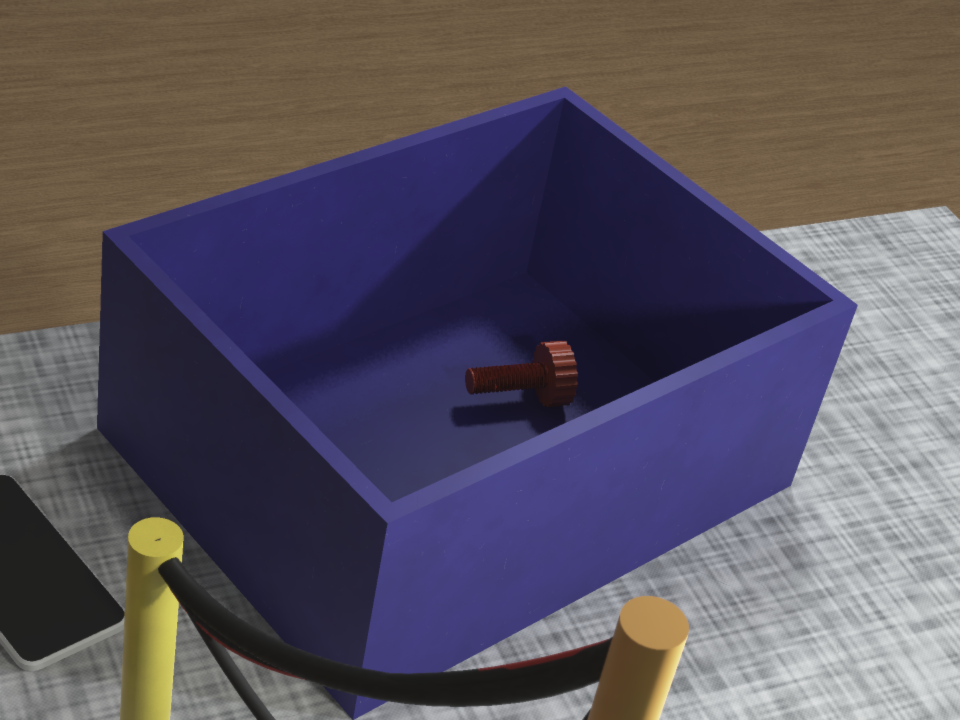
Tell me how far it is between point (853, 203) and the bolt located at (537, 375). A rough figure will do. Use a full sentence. Point (853, 203) and the bolt located at (537, 375) sit about 6 ft from each other.
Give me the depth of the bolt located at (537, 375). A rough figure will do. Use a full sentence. Looking through the camera, the bolt located at (537, 375) is about 4 ft away.
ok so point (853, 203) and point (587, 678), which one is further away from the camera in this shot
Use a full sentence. Given point (853, 203) and point (587, 678), the farther one from the lens is point (853, 203).
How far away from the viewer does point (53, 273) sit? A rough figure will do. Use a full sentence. The distance from the camera to point (53, 273) is 8 ft.
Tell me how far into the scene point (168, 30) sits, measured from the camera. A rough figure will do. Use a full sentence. The depth of point (168, 30) is 10 ft.
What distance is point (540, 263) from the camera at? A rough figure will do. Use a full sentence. The distance between the lens and point (540, 263) is 5 ft.
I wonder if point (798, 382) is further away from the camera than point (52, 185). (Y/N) N
